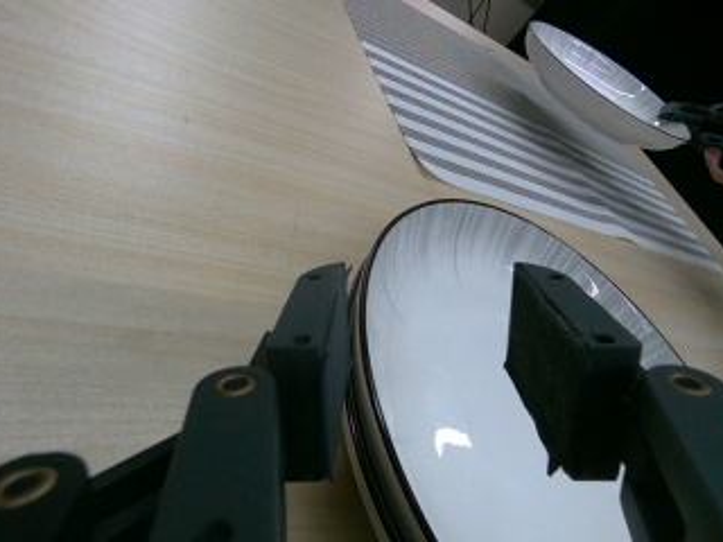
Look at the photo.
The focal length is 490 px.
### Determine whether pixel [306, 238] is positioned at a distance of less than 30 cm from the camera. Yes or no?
Yes

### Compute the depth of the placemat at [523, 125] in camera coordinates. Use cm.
45.1

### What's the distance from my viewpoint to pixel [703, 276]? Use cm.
46.6

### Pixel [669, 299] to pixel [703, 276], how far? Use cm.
13.3

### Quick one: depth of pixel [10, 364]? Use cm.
11.8

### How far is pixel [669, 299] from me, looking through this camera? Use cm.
37.5

